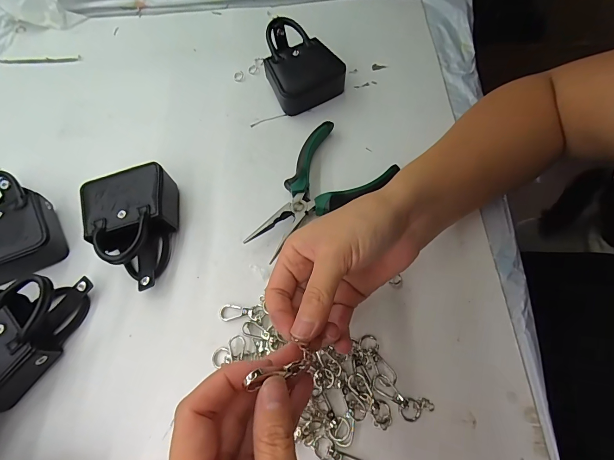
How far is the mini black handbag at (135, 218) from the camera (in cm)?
30.3
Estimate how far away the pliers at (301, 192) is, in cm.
32.2
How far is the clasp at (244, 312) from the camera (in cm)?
28.3
